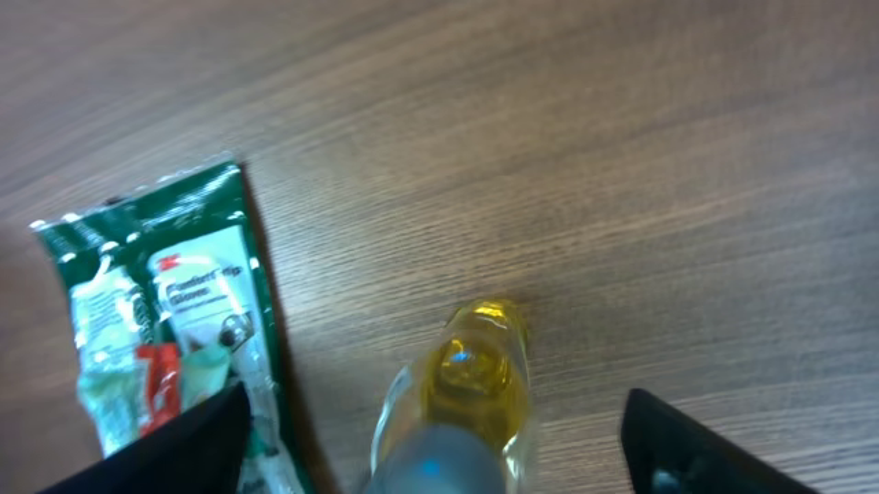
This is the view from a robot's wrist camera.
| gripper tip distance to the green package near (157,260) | 23.9 centimeters |
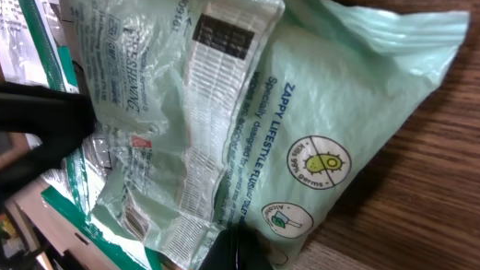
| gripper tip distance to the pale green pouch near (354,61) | 6.6 centimeters |
